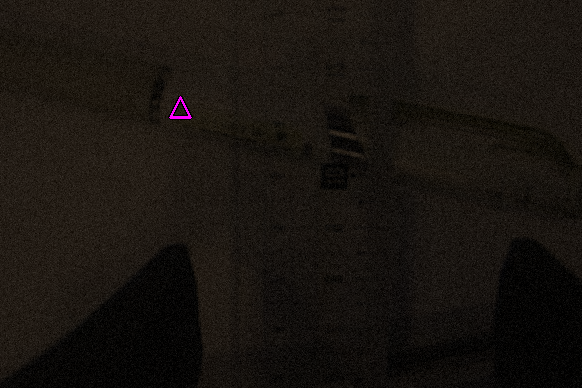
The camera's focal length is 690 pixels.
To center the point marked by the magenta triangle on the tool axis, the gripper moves 3.0 centimeters to the left and 2.1 centimeters up.
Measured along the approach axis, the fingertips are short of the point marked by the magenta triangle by 2.1 centimeters.
